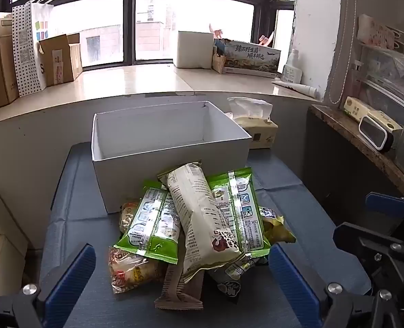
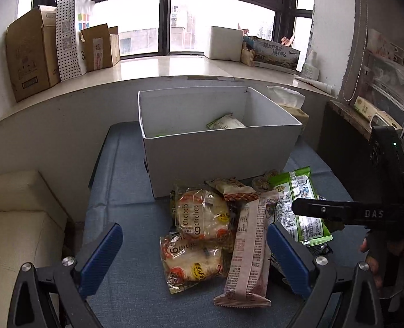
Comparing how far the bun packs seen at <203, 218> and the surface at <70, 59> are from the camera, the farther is the surface at <70, 59>.
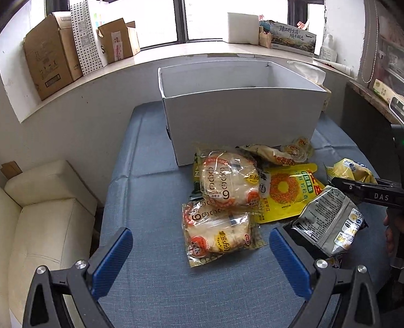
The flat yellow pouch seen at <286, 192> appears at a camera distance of 207 millimeters.
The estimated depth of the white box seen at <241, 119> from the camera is 232 millimeters.
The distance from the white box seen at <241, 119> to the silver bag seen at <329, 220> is 180 millimeters.
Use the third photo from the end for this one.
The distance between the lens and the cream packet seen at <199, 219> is 244 millimeters.
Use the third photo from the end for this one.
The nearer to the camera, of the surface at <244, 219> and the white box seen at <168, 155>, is the surface at <244, 219>.
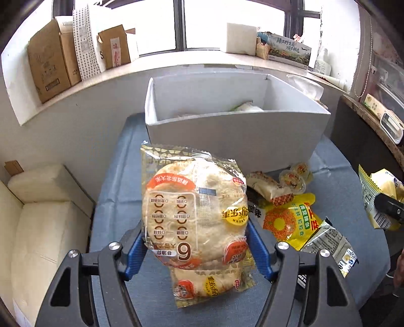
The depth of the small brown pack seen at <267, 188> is 171 millimeters.
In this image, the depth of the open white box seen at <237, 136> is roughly 173 millimeters.
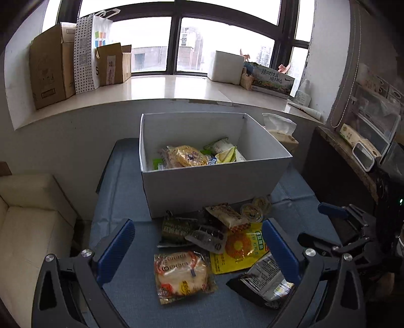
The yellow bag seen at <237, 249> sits 239 millimeters from the camera.
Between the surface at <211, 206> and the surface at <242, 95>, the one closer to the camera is the surface at <211, 206>.
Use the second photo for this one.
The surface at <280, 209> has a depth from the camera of 225 millimeters.
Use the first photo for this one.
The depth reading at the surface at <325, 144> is 892 millimeters.
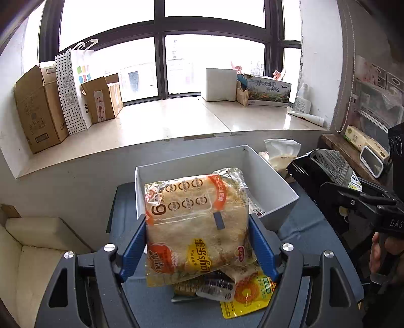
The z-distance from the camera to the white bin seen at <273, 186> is 324 millimeters.
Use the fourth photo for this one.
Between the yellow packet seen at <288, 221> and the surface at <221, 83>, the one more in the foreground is the yellow packet seen at <288, 221>.
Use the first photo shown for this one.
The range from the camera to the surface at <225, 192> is 319 millimeters.
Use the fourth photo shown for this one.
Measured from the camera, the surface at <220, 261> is 85 millimeters away.
